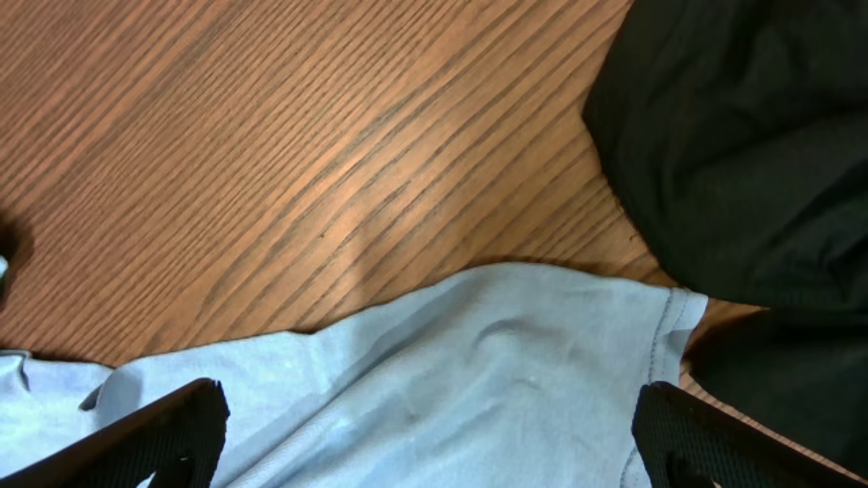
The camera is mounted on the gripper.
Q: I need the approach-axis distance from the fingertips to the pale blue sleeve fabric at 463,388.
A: 97 mm.
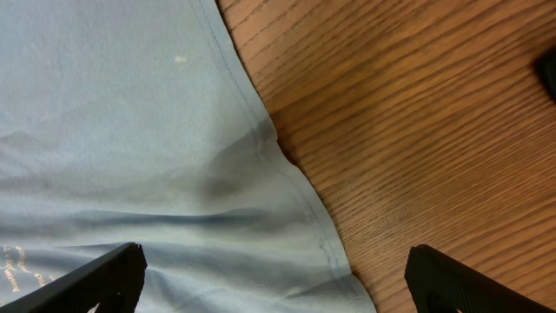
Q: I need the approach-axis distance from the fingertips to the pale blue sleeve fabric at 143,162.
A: 111 mm.
